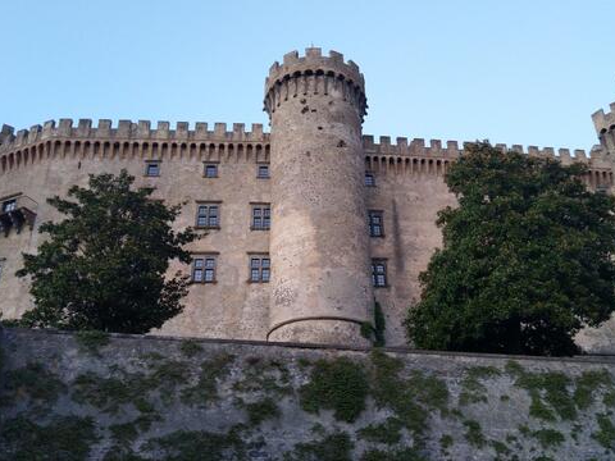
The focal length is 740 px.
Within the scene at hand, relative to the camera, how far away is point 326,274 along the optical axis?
33.4m

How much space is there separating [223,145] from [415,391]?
25.4 meters

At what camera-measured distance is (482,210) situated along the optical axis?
30.2 meters

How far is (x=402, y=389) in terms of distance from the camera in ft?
71.6

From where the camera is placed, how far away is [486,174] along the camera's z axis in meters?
32.0

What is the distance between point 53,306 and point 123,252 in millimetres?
3038

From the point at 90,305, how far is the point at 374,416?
11.7 meters

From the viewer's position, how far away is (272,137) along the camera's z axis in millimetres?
40992

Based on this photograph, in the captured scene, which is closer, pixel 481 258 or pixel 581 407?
pixel 581 407

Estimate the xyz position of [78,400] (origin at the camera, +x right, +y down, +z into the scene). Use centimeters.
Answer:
(-602, 447, 1990)

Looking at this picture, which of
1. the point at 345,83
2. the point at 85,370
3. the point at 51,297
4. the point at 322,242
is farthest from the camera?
the point at 345,83

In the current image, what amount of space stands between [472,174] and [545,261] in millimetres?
6329

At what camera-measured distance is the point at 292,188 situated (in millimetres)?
37020

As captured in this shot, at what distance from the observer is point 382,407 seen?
2115 centimetres

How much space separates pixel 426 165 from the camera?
44852 mm

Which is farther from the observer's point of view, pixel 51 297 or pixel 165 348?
pixel 51 297

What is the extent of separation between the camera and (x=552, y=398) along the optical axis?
22.3 metres

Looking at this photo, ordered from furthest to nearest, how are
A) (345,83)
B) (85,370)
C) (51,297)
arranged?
(345,83)
(51,297)
(85,370)

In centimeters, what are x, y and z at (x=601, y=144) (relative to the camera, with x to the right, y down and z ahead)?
(1882, -554, 4671)

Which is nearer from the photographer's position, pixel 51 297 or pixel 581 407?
pixel 581 407

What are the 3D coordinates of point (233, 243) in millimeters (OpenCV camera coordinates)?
(-3974, 727, 40437)

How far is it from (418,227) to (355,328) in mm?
11521

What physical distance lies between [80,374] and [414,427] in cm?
933
